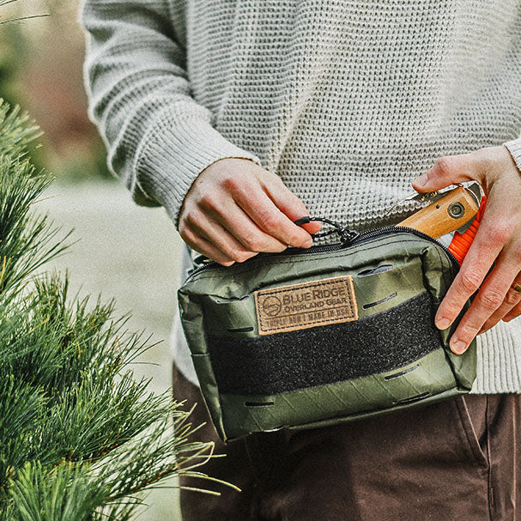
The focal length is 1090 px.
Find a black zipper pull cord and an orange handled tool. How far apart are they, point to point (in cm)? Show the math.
Black zipper pull cord: at (338, 227), depth ≈ 93.0 cm
Orange handled tool: at (450, 218), depth ≈ 92.5 cm
Offset across the image ≈ 9.5 cm
Depth offset = 93.0 - 92.5 = 0.5 cm
Distance = √(offset across the image² + depth offset²) = √(9.5² + 0.5²) = 9.5 cm
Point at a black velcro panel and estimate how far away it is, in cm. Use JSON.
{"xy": [326, 351], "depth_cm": 91.4}
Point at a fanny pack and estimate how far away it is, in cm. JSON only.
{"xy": [324, 330], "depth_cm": 91.0}
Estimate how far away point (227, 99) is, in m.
1.03
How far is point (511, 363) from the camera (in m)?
1.01
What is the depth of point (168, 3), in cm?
112.9
